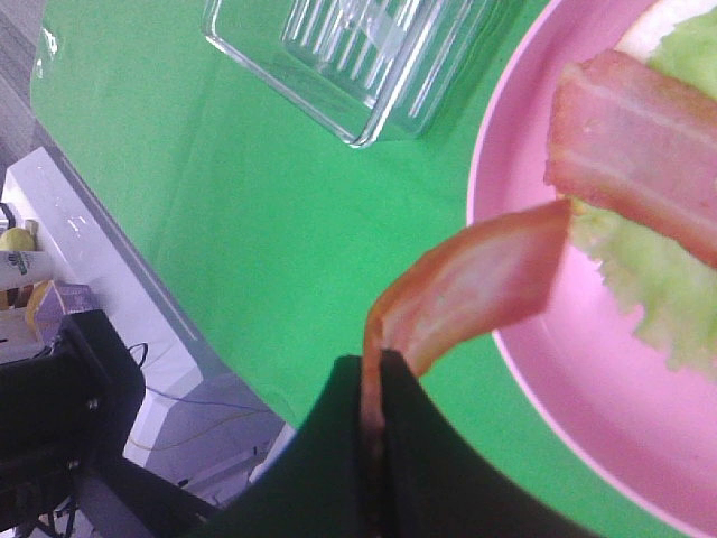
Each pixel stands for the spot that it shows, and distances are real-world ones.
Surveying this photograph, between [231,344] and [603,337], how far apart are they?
248 millimetres

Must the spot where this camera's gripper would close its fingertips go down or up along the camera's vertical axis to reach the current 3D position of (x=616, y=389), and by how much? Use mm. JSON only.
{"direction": "down", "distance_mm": 23}

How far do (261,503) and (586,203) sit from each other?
170mm

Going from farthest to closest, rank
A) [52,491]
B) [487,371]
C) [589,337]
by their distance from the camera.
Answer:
1. [52,491]
2. [487,371]
3. [589,337]

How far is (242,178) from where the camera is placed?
1.203 ft

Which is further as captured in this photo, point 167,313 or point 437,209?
point 167,313

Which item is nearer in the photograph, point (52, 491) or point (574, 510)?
point (574, 510)

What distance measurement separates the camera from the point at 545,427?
0.805ft

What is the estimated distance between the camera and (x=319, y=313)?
0.329m

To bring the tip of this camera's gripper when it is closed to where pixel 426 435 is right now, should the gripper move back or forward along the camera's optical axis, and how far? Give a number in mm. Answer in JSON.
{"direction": "back", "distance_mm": 37}

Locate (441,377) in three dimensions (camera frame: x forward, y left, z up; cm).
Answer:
(27.7, -4.1, -6.4)

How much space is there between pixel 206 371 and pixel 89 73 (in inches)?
22.17

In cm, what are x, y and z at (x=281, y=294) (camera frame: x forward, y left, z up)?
(35.0, 4.8, -2.9)

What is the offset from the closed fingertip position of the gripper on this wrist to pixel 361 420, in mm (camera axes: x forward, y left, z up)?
(-28, 0, 3)

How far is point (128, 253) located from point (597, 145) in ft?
3.189

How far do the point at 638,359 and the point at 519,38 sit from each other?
140 millimetres

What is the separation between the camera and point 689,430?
0.667 ft

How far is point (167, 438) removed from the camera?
95.4cm

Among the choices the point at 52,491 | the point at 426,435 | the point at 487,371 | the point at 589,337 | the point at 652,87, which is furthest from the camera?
the point at 52,491

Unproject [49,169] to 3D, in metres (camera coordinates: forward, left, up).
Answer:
(1.153, 0.628, 0.159)

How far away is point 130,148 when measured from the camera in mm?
452

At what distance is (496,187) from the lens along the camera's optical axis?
229mm

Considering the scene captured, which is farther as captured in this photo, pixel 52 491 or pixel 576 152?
pixel 52 491

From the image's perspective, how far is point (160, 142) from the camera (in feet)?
1.393

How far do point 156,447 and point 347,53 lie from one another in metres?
0.849

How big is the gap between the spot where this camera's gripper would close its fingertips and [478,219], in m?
0.124

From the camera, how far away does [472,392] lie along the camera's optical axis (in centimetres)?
26.7
